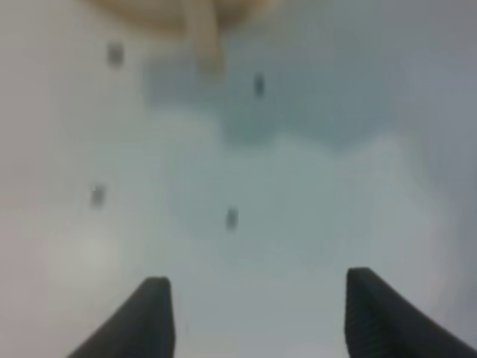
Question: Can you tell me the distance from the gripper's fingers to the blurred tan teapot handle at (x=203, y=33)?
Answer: 13.7 centimeters

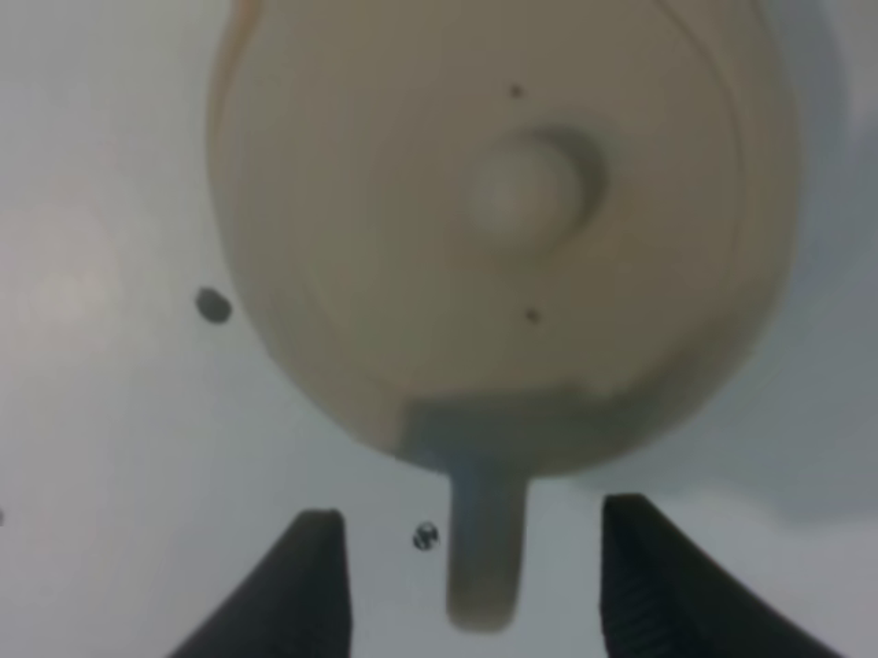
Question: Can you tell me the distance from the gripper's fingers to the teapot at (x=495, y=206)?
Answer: 7.7 centimeters

